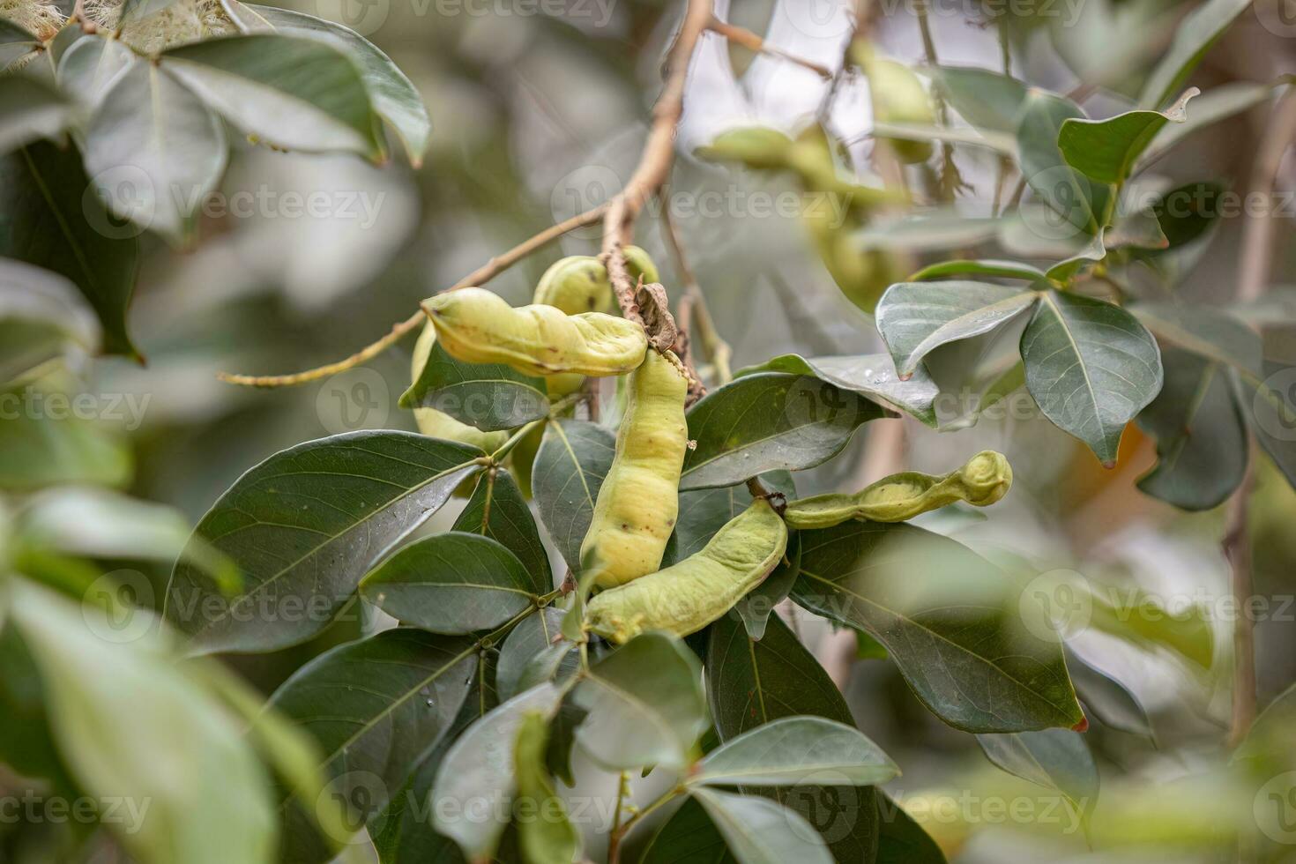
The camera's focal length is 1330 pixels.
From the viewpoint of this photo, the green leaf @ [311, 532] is 476 mm away.
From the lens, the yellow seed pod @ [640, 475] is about 462 mm away.
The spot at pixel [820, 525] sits 486 mm from the camera.
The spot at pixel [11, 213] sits 436 mm from the camera.
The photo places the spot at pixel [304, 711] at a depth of 431 mm.
